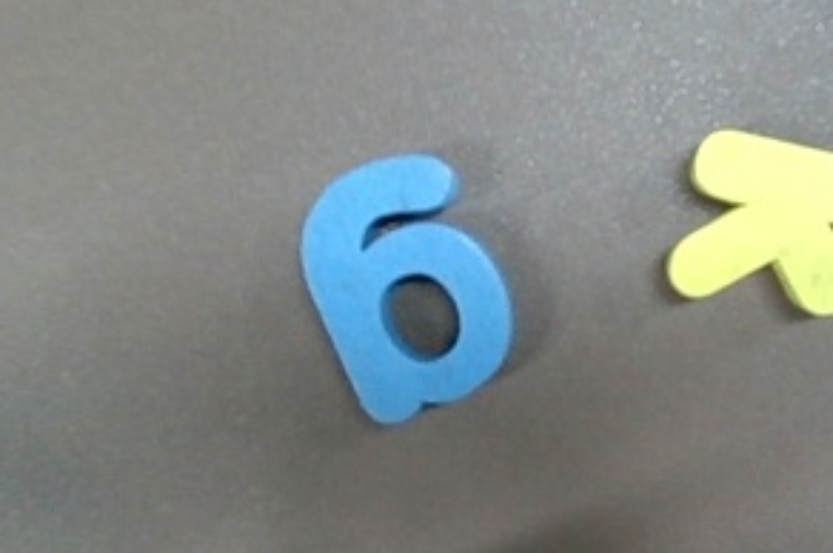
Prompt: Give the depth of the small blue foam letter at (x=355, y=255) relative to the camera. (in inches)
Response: 5.6 inches

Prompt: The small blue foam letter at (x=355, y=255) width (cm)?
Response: 2.3 centimeters

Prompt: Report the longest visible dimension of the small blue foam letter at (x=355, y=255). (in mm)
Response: 33 millimeters

